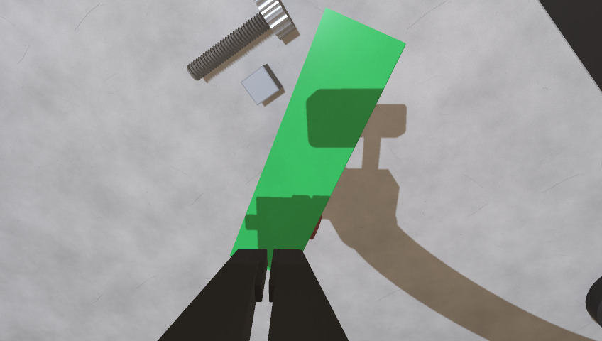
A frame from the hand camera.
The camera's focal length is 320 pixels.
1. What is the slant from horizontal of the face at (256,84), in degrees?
0
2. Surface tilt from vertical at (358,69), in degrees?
90
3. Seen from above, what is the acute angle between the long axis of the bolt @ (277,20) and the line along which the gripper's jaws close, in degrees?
33
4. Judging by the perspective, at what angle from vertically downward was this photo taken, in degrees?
22
